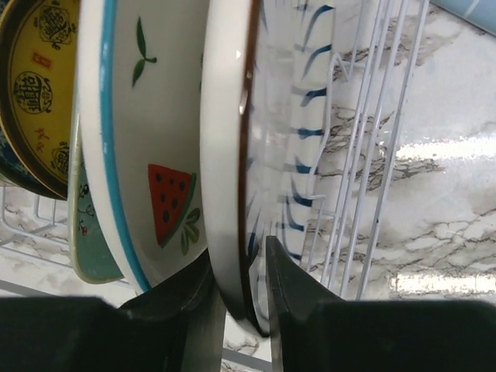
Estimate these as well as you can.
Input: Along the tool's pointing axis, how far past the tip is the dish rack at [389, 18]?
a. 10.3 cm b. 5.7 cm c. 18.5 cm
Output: c
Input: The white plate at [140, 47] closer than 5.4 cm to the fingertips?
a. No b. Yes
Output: a
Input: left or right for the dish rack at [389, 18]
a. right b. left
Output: a
